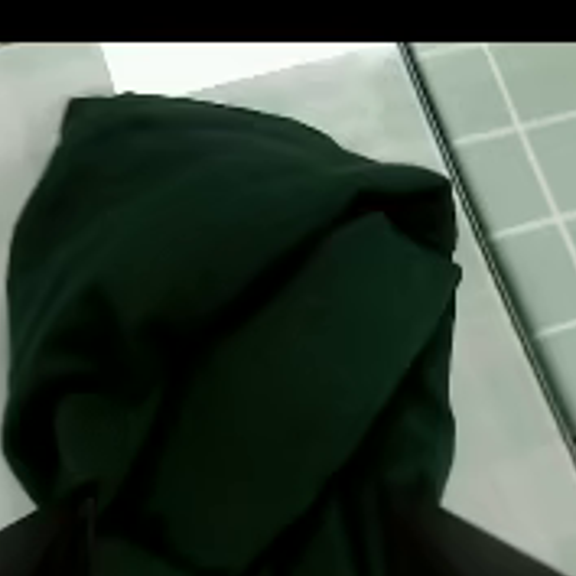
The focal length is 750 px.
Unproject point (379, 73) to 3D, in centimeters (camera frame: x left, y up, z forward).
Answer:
(-4.7, 11.1, 40.6)

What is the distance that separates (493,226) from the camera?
1.265 feet

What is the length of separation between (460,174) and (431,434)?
0.452 feet

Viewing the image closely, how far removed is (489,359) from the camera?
1.158 feet

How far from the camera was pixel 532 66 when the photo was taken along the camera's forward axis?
421mm

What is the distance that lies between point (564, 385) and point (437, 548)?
9.14 inches

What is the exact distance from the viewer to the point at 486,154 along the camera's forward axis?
1.297ft

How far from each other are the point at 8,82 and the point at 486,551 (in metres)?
0.33

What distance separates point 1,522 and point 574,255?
30.0 centimetres

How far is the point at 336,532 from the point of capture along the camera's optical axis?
0.31 metres

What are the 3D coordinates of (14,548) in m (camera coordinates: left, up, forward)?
(0.054, -0.051, 0.140)

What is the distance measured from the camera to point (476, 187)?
383 millimetres

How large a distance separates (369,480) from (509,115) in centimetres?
20.8

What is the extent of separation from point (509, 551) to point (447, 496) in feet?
0.64

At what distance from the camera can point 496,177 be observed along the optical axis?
386 mm

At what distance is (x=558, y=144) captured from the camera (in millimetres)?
407

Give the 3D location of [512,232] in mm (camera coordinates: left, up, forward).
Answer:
(-111, 27, 386)

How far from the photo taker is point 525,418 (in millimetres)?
347
